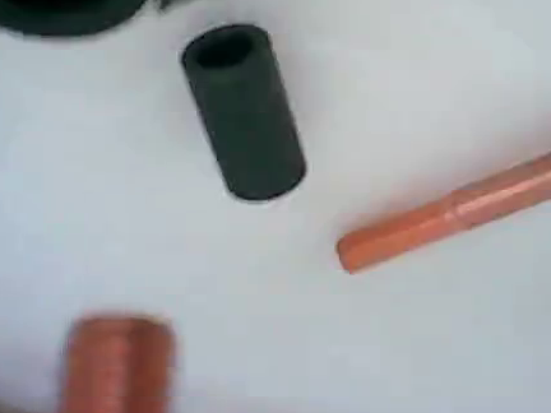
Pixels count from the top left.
The distance of the surface at x=537, y=386 from the surface at x=547, y=379 is about 0.4 centimetres.
Seen from the camera, the surface at x=546, y=348 lies at a depth of 20.3 centimetres.
The camera is separated from the surface at x=342, y=381 by 21.7 centimetres.
Relative to the camera, the surface at x=475, y=357 sits at a depth of 20.6 centimetres.
